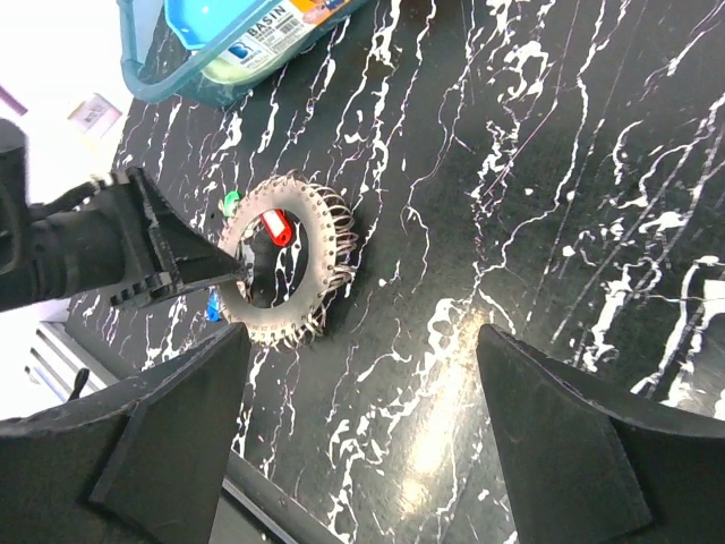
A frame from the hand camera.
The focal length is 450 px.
### Depth of the spot at <566, 18> from the viewer (metres)?
0.301 metres.

### Please tell me the depth of the spot at <374, 465> as seen from the camera. I need it in metres.
0.331 metres.

### Estimate how far from the lens the spot at <306, 441> is. I need it in metres.
0.367 metres.

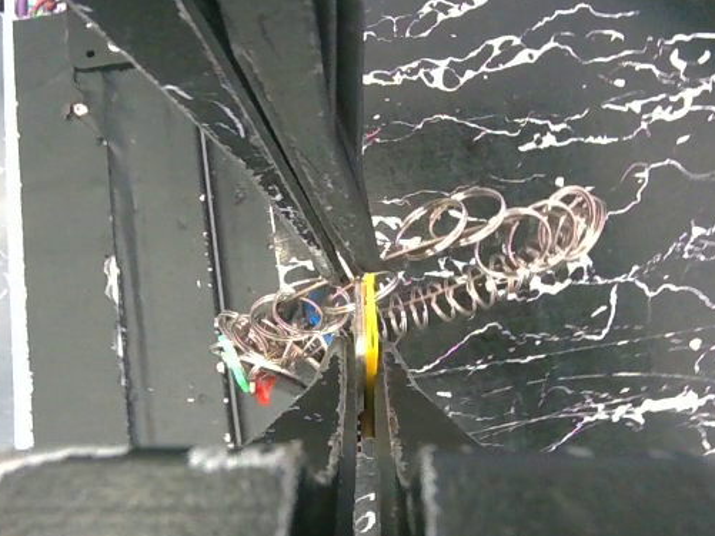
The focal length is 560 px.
### Depth of the spot at <9, 284> from the viewer (metres)?
0.365 metres.

### Please tell me the depth of the spot at <710, 32> as seen from the camera. I need it in metres.
0.403 metres.

### Estimate how far from the lens the spot at <341, 365> is. I need it in metres.
0.120 metres.

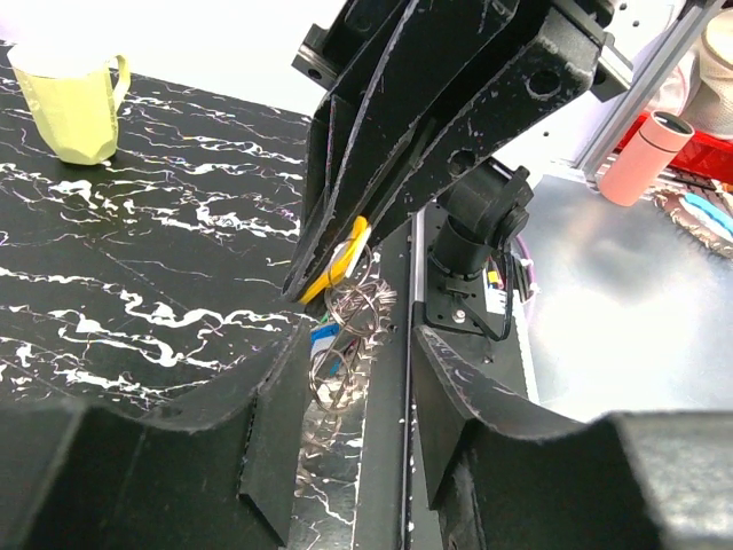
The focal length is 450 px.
### Depth of the spot at <444, 233> from the viewer (metres)?
0.493 metres.

### Please tell me the depth of the spot at <197, 370> as seen from the camera. I need it in metres.
0.386 metres.

### Estimate how far from the lens the spot at <298, 171> is. I need it in metres.
0.592 metres.

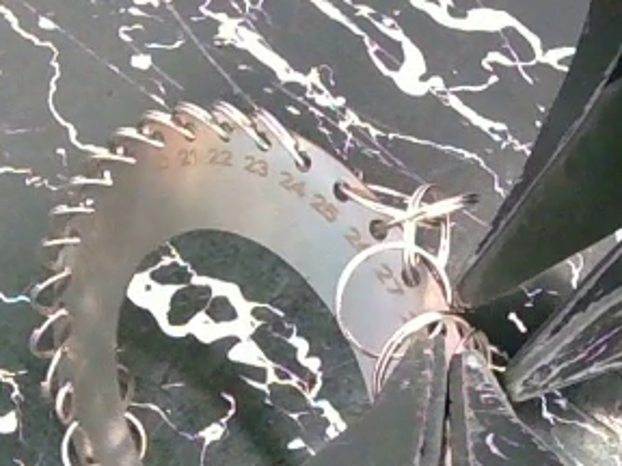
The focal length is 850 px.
### Depth of the spot at <214, 441> from the viewer (metres)?
0.263 metres.

### Please tell me the depth of the spot at <329, 141> as seen from the camera. I need it in metres.
0.316 metres.

### Estimate how far from the lens the spot at <569, 410> is. I need it in metres.
0.276 metres.

